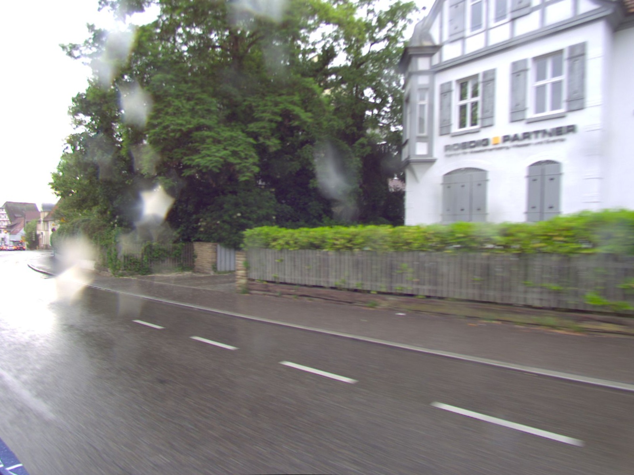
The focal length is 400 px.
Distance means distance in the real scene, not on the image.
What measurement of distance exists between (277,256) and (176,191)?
28.4 ft

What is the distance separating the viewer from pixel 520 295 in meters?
6.43

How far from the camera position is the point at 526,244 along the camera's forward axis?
6.54 metres

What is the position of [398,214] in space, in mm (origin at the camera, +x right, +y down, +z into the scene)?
(4742, -1333, 23530)

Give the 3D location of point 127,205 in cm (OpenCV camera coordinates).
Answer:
(-896, -148, 1817)

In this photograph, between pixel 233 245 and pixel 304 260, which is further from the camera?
pixel 233 245

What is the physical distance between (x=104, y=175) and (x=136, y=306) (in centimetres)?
603

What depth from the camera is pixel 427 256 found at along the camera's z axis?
7.34 m

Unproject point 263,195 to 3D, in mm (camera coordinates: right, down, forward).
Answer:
(-2210, -1689, 16185)

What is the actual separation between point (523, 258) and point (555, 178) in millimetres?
7854

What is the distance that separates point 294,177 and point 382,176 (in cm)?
738

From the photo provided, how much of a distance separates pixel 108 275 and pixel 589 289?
16.0 m

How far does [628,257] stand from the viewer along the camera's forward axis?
5.67 meters

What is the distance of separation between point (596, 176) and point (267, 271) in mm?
10232

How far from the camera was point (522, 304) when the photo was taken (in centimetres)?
652

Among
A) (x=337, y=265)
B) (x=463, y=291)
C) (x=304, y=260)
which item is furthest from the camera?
(x=304, y=260)

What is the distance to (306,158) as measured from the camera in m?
21.2

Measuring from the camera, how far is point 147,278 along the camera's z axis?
14710mm

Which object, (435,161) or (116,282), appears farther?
(435,161)

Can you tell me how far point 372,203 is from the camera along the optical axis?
23.6m

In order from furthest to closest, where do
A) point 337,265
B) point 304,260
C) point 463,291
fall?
point 304,260
point 337,265
point 463,291

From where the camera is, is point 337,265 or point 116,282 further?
point 116,282

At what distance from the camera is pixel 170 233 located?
16.9 metres
